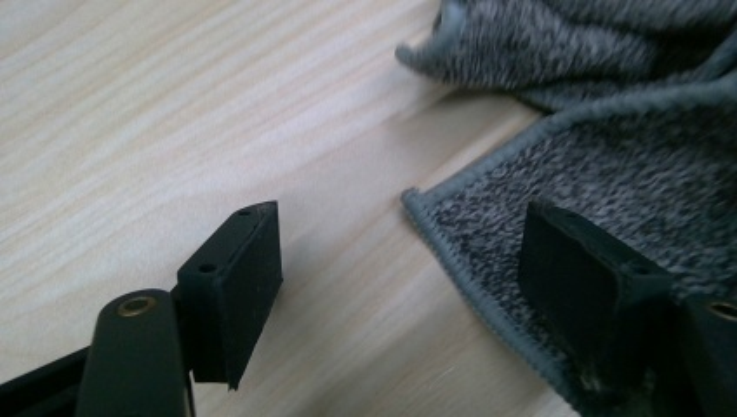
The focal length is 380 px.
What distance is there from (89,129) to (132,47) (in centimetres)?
3.3

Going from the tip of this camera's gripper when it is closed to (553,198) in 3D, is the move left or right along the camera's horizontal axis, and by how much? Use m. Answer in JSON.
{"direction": "right", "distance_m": 0.041}

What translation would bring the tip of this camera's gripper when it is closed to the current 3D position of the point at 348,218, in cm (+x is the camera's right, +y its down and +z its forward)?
(-1.6, -0.5, 0.2)

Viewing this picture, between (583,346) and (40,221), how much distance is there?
0.488 feet

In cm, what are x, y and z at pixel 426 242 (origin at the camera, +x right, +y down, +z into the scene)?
(1.8, 1.0, 11.4)

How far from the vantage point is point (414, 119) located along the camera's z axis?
126mm

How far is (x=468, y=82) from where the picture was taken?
0.120 metres

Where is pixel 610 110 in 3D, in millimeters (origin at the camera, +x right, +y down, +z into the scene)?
(65, -26, 101)

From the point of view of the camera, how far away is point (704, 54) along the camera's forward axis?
11.8cm

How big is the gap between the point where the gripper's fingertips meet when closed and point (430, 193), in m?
0.016

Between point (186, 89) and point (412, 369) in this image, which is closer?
point (412, 369)

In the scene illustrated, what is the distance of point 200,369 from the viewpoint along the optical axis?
0.226ft

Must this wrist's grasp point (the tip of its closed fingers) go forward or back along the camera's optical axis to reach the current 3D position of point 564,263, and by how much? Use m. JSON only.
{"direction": "back", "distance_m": 0.033}

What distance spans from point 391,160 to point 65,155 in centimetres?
10.4

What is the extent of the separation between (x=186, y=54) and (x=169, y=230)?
6.3 cm

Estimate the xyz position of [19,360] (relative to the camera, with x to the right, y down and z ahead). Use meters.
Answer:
(-0.095, 0.041, 0.102)

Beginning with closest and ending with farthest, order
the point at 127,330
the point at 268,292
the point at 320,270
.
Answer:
the point at 127,330
the point at 268,292
the point at 320,270

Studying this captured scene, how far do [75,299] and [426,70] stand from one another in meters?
0.123

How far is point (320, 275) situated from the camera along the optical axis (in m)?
0.111

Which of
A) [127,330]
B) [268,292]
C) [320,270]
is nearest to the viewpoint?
[127,330]

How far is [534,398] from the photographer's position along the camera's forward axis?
0.102m

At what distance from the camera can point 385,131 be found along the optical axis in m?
0.125

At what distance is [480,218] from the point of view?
0.327 feet

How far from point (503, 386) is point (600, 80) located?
9.0cm

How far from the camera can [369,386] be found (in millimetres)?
102

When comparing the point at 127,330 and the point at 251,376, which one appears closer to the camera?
the point at 127,330

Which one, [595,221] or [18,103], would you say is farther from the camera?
[18,103]
